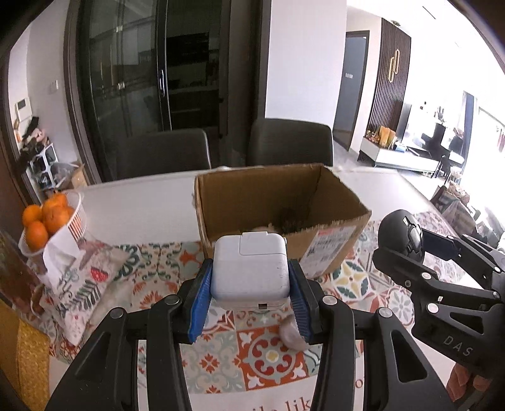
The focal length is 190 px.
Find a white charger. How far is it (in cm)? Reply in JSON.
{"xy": [249, 268], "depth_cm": 10.3}
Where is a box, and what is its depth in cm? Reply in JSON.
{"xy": [304, 200], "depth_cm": 38.4}
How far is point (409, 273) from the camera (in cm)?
8.6
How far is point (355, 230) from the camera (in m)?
0.250
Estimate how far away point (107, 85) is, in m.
0.918
